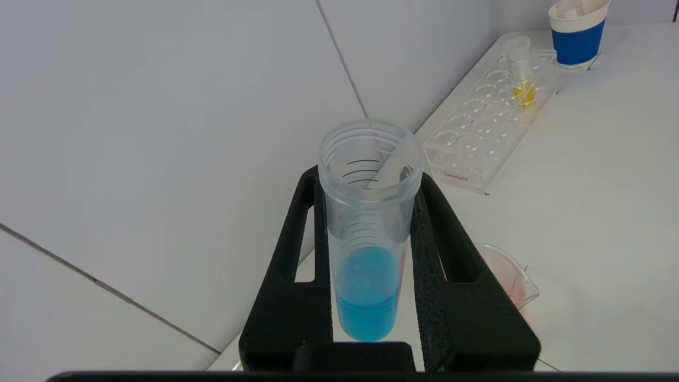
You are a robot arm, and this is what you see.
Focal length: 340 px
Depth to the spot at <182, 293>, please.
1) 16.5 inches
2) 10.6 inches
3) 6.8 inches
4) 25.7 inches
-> 1)
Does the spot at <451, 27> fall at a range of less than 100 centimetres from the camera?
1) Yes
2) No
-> 1)
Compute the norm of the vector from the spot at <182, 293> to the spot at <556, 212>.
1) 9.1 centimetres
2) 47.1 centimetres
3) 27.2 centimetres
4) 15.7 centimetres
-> 2)
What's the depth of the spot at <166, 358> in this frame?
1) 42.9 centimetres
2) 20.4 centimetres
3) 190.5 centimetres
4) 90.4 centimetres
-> 1)
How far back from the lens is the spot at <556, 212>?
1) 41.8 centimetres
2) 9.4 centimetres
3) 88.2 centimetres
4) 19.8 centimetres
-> 1)
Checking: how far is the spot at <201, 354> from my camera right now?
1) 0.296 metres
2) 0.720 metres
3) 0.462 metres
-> 3)
